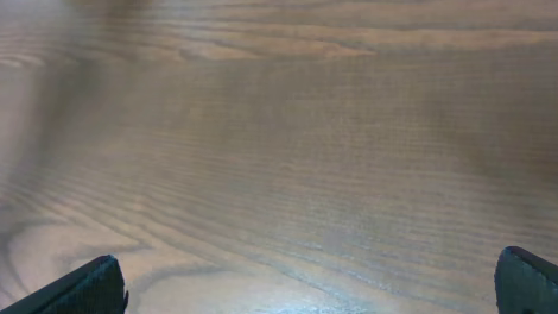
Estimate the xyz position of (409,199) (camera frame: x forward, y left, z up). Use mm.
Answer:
(246, -84, -27)

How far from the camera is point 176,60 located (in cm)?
39.7

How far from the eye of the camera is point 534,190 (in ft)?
0.700

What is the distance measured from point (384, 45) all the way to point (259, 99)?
0.112 metres

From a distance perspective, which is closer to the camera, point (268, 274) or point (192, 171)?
point (268, 274)

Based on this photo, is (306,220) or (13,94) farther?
(13,94)

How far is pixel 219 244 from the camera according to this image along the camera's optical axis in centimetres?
30.4

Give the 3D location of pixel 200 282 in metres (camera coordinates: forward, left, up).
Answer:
(0.301, 0.059, -0.095)

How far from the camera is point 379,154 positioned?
0.868ft

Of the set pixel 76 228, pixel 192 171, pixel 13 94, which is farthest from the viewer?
pixel 13 94

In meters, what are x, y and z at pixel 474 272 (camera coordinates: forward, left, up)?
(0.216, -0.112, -0.066)

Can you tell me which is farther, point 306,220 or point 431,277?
point 306,220

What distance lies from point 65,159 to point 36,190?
49 mm

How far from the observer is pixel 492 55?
0.248 metres

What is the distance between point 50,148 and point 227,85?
23.9cm

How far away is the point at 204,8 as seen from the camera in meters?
0.404

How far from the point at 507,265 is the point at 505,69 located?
0.650ft

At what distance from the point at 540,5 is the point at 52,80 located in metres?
0.526

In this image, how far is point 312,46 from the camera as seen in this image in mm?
321

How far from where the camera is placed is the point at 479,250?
218 mm

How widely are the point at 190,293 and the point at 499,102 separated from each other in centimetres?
25.8

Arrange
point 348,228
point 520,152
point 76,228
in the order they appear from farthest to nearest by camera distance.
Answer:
point 76,228
point 348,228
point 520,152

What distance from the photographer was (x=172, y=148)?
0.359m
